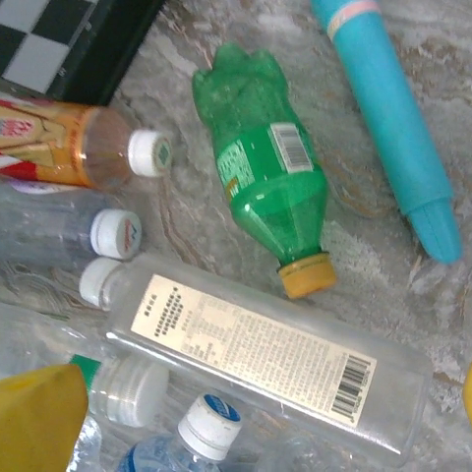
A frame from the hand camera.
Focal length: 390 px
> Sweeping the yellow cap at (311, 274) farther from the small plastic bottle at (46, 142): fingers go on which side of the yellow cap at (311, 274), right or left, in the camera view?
Left.
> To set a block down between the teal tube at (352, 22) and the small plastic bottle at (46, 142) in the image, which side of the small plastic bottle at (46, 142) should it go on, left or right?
Right.
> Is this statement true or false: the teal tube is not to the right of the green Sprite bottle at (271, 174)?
False.
